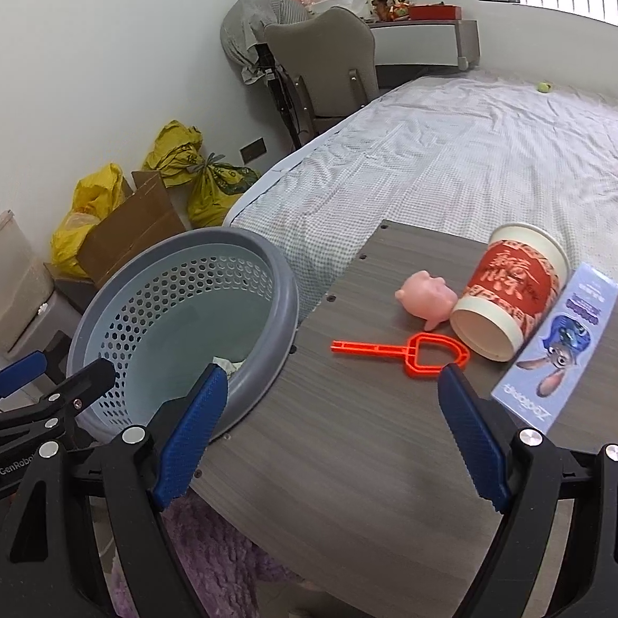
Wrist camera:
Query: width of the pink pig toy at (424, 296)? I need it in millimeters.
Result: Close to 43 mm.
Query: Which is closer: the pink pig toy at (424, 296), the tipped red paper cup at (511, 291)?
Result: The tipped red paper cup is closest.
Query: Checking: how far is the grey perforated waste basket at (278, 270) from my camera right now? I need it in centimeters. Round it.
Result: It's roughly 29 cm from the lens.
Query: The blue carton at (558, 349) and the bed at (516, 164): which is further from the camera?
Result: The bed.
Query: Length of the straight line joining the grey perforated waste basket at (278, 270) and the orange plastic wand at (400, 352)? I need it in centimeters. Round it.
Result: Close to 13 cm.
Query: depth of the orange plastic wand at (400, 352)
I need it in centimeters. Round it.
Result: The orange plastic wand at (400, 352) sits about 22 cm away.
